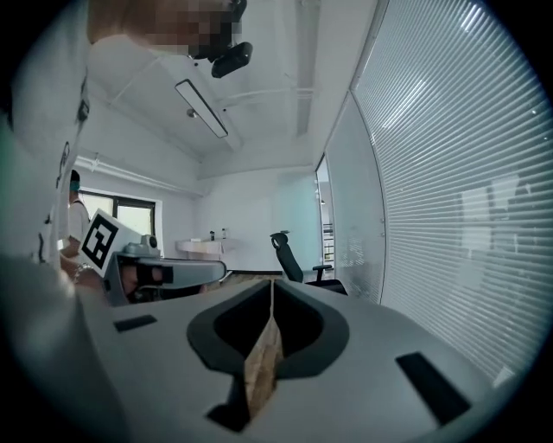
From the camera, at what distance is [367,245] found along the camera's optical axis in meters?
0.994

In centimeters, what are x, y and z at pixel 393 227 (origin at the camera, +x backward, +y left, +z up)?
(-67.0, -75.6, -6.1)

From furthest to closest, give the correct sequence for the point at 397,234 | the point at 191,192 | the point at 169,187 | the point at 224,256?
the point at 224,256 > the point at 191,192 > the point at 169,187 > the point at 397,234

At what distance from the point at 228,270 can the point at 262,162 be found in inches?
114.47

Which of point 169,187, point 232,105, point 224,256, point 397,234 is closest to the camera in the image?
point 397,234

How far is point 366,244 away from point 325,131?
1.695m

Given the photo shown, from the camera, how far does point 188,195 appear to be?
3075mm

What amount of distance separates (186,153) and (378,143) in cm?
400.5

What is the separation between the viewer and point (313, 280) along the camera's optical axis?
2.456m

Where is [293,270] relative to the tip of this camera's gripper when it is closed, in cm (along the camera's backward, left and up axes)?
(-116.8, -18.0, -48.9)

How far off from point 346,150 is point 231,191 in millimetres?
2749

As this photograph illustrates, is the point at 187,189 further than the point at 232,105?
Yes

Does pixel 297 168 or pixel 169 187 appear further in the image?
pixel 297 168

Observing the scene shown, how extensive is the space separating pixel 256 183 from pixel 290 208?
1041 mm

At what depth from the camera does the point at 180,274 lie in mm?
119

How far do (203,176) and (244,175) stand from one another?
1267mm

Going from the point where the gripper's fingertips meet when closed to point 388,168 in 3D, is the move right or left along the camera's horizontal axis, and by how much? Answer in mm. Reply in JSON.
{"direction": "right", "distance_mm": 742}

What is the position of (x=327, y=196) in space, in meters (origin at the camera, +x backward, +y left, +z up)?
(-2.895, -1.179, 0.489)

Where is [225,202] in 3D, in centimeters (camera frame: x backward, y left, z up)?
(-319.5, 130.0, 38.2)

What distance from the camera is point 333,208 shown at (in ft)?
6.107

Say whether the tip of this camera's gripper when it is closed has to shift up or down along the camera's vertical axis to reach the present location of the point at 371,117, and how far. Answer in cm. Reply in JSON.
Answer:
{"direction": "up", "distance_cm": 81.0}

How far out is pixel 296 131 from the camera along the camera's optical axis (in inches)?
111.61

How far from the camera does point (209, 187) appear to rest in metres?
3.285

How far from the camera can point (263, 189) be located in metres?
3.086

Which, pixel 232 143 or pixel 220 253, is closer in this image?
pixel 220 253

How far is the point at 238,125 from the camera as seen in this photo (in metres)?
2.592

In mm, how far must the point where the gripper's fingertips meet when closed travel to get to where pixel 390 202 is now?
970
